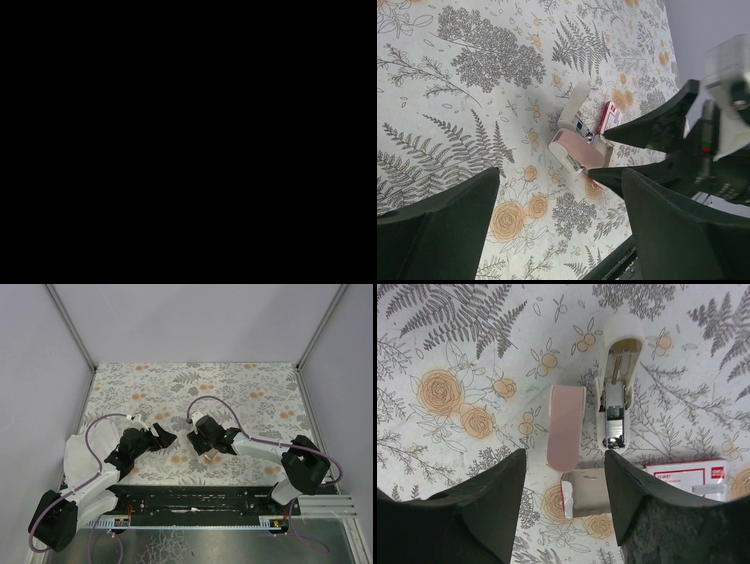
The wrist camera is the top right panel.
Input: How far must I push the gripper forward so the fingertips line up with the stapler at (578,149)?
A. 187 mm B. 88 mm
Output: B
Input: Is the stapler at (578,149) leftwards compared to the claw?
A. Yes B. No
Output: B
